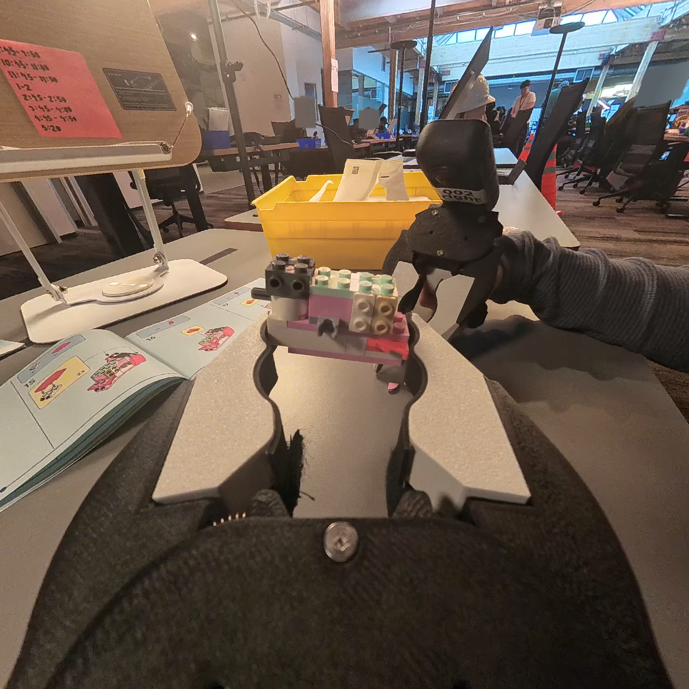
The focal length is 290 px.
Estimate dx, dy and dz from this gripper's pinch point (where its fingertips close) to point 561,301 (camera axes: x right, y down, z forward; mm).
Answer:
(206, -25, 123)

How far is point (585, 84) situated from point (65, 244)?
4.364 meters

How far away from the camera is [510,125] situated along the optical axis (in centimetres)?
319.5

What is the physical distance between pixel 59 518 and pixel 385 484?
187 mm

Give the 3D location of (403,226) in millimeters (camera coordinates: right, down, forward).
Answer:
(80, -162, 395)

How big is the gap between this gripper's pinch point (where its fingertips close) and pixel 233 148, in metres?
2.410

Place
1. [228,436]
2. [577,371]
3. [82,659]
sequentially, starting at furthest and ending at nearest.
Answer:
1. [577,371]
2. [228,436]
3. [82,659]

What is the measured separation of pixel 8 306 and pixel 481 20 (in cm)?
740.5

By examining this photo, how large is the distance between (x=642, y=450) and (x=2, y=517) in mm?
390

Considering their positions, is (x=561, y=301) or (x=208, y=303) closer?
(x=561, y=301)

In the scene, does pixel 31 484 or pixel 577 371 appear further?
pixel 577 371

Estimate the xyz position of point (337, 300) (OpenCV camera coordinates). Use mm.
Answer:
(-3, -16, 105)

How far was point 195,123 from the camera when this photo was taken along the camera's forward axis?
1.331 ft

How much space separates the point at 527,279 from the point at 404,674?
30.5 cm

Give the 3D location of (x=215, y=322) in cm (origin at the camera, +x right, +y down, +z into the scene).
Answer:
(-14.8, -2.5, 33.1)

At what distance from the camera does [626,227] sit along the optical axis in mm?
2874

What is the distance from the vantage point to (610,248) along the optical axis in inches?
94.39

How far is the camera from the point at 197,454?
0.225 feet

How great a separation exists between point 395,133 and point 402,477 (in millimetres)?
5990

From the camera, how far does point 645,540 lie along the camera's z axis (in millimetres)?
147

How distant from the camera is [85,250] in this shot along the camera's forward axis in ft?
9.254

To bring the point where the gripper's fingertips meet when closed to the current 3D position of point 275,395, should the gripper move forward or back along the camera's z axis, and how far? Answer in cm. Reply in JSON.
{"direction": "forward", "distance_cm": 8.5}

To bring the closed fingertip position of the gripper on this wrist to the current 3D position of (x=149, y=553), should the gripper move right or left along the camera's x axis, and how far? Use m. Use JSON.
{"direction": "left", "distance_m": 0.035}

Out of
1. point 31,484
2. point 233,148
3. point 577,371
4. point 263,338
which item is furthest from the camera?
point 233,148

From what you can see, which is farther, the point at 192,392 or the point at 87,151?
the point at 87,151

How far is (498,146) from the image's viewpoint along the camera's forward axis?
10.713 feet

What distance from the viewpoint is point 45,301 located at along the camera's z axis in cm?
38.3
